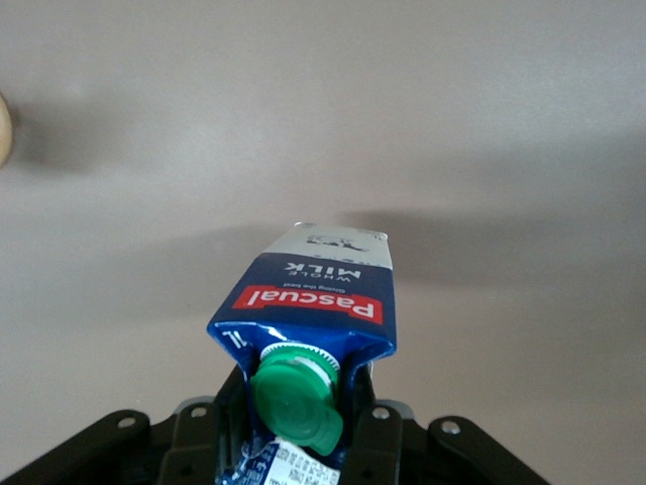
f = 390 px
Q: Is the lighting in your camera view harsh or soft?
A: Soft and fairly dim.
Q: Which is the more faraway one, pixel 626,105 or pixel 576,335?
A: Pixel 576,335
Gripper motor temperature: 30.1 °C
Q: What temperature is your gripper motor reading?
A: 30.1 °C.
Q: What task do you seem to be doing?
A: I seem to be gripping a milk carton, either to pick it up or to put it down.
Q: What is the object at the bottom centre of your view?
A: It's a blue and white carton of Pascual whole milk with a green cap.
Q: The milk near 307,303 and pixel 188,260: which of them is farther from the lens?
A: Pixel 188,260
